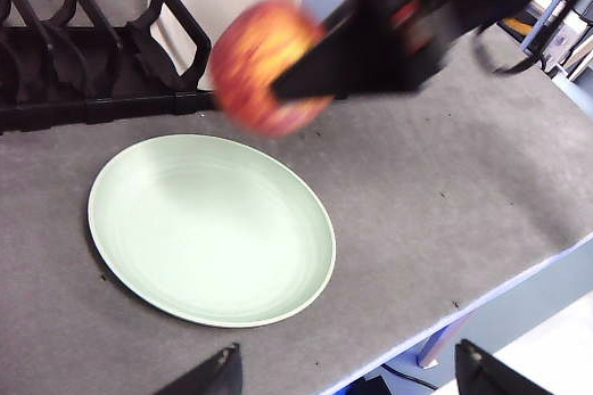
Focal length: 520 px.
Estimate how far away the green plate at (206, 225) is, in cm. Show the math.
True size ≈ 19.7 cm
Opposite edges: (91, 191), (332, 271)
Size in the image = √((332 − 91)² + (271 − 191)²) = 254 px
Depth = focal length × true size ÷ size in the image = 520 × 19.7 ÷ 254 = 40.3 cm
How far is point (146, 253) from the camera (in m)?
0.40
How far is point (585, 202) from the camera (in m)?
0.77
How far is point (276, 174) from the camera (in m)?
0.49
